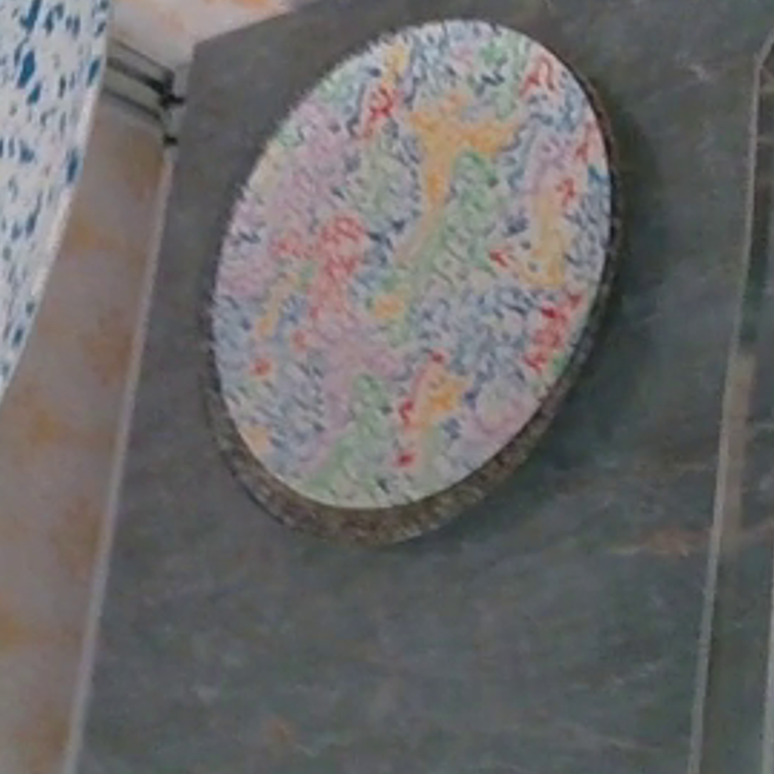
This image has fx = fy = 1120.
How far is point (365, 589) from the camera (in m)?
0.57
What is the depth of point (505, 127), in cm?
53.0
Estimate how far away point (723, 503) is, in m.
0.44
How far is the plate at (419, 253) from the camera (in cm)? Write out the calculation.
True size ≈ 26.2 cm
Opposite edges: (321, 532), (498, 26)
Apparent size = √((498 − 321)² + (532 − 26)²) = 536 px
Distance = focal length × true size / apparent size = 1120 × 26.2 / 536 = 54.7 cm
